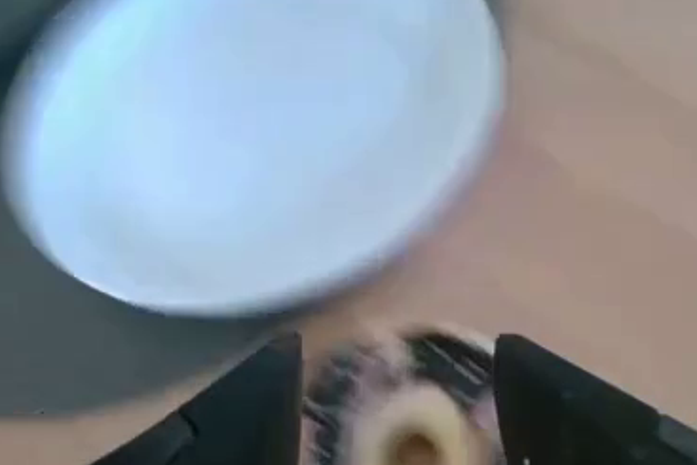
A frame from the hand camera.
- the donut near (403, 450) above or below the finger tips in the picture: below
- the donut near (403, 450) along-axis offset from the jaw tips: 2.3in
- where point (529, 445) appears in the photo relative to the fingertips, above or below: below
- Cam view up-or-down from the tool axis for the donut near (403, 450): down
